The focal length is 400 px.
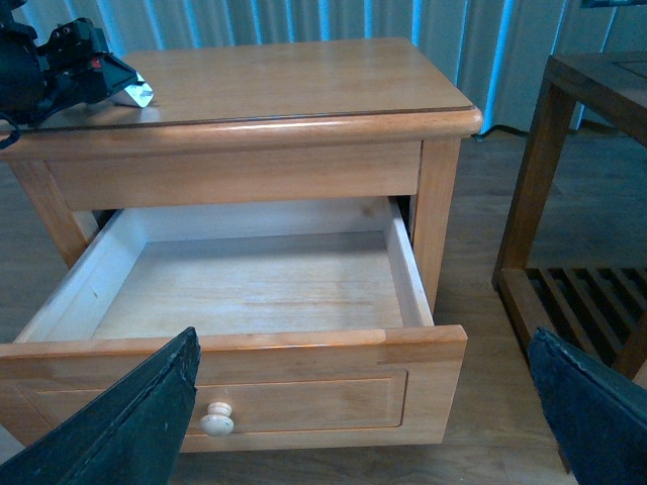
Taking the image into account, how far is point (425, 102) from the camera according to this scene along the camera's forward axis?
38.2 centimetres

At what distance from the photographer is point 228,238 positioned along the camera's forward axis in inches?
21.83

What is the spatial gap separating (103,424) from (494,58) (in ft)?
5.487

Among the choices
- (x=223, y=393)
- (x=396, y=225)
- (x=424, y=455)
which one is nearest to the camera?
(x=223, y=393)

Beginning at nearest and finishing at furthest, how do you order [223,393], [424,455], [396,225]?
[223,393], [396,225], [424,455]

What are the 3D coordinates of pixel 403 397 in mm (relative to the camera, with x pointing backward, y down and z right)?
(-313, 117, 62)

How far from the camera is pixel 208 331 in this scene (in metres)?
0.430

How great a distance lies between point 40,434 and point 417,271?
357mm

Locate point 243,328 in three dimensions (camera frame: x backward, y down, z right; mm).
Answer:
(-430, 87, -87)

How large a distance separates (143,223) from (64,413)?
275 millimetres

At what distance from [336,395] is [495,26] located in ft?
4.883

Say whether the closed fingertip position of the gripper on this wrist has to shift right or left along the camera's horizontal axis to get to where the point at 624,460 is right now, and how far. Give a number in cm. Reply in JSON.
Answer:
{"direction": "right", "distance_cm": 4.6}

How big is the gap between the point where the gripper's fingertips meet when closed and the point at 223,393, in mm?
238

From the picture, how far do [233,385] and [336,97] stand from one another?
0.288m

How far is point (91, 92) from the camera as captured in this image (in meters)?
0.352

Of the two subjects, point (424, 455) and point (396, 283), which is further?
point (424, 455)

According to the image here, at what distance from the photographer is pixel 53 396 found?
307 millimetres

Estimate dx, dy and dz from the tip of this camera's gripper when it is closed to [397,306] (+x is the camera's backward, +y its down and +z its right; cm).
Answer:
(-34.4, 4.3, 7.3)

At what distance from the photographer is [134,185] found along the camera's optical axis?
41.1 centimetres

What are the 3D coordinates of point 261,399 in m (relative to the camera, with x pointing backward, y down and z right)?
(-0.310, 0.118, -0.048)

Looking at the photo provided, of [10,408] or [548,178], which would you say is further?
[548,178]

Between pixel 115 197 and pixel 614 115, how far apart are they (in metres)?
0.563

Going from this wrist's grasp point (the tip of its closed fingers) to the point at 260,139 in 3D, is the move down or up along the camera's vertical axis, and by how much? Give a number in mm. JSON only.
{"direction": "up", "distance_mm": 122}

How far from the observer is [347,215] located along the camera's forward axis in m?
0.534

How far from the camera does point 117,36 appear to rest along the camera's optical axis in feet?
4.497

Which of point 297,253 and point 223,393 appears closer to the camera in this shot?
point 223,393

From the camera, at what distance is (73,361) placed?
11.10 inches
